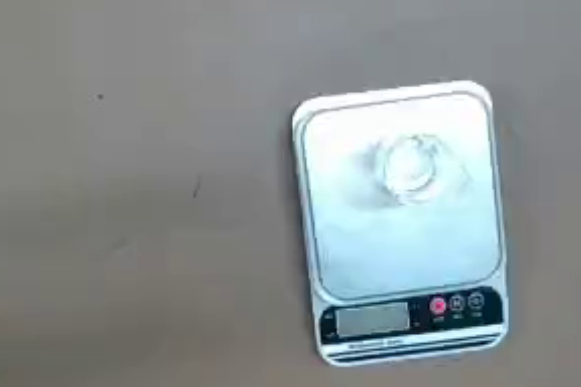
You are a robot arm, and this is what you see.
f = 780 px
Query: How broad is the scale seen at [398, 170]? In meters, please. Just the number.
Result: 0.143
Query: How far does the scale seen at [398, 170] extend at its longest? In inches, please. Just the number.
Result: 8.0
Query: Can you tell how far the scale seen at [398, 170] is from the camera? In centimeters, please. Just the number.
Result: 55.9
